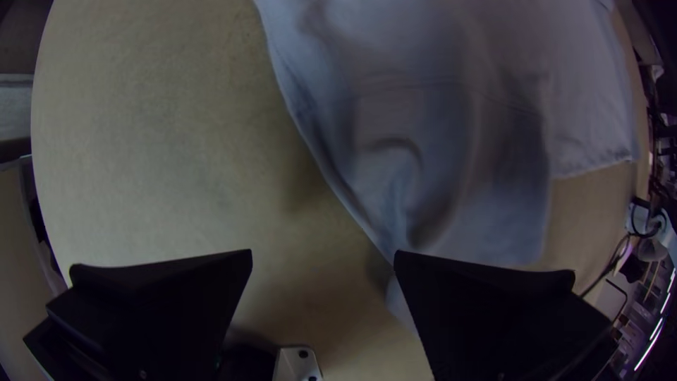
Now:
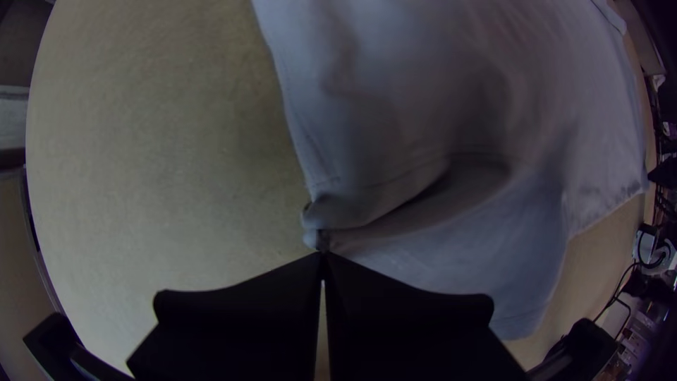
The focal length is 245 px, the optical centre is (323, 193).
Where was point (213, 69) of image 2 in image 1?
[210, 27]
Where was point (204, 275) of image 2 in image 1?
[194, 203]
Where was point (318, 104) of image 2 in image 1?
[294, 45]
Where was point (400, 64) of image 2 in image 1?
[365, 14]
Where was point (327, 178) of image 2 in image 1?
[302, 103]
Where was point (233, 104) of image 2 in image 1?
[225, 51]
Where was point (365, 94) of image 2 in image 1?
[334, 36]
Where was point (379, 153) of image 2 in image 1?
[346, 81]
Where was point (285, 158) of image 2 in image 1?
[267, 90]
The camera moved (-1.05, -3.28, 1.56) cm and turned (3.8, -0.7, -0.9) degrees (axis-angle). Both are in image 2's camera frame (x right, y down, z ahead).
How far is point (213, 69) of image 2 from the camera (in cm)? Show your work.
Match in image 1: (210, 27)
Lens distortion: too large to triangulate
Depth ≈ 10.6 cm
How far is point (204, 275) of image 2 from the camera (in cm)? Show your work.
Match in image 1: (194, 203)
Lens distortion: too large to triangulate
Depth ≈ 12.1 cm
